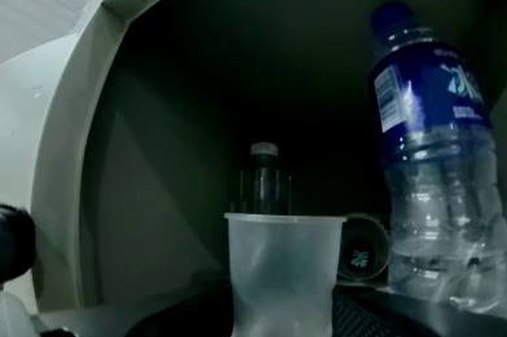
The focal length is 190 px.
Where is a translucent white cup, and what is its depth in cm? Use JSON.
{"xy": [282, 258], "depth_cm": 7.9}
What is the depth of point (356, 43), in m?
0.146
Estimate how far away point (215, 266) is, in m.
0.226
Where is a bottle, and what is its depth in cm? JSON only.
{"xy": [264, 182], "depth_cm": 25.0}
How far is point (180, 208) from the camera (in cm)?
18.1
